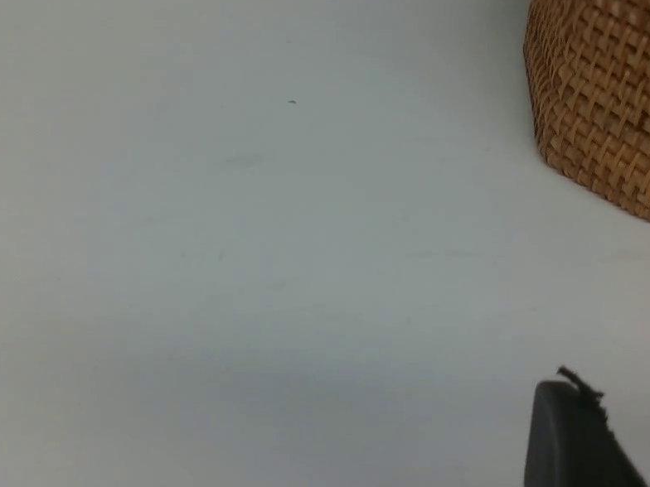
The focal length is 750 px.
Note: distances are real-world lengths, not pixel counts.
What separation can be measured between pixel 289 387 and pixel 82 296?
0.085 meters

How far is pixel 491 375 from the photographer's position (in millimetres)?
248

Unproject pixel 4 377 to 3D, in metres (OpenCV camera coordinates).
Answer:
(-0.104, 0.043, 0.247)

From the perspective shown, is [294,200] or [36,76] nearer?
[294,200]

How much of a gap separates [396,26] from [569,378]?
0.244 metres

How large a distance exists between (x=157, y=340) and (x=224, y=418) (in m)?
0.040

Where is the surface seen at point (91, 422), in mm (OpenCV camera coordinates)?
(-72, 56, 235)

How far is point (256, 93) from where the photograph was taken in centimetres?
36.9

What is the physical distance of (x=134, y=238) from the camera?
0.294 metres

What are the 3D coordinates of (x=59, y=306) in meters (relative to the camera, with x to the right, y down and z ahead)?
(-0.094, 0.022, 0.269)

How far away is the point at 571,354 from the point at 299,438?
9.7 cm

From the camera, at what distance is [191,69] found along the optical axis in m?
0.383

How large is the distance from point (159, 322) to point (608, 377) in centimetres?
15.4

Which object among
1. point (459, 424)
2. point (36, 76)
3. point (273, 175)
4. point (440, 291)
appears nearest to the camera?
point (459, 424)

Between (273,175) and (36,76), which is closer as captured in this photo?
(273,175)

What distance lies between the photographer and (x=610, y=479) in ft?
0.274

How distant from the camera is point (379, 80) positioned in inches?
14.91

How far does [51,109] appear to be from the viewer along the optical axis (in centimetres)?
35.6

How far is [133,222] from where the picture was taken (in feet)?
0.986

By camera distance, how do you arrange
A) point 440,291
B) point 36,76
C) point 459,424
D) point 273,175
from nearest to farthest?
point 459,424, point 440,291, point 273,175, point 36,76

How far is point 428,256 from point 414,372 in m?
0.056

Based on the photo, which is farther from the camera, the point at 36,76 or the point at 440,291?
the point at 36,76

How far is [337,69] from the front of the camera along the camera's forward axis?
386 mm
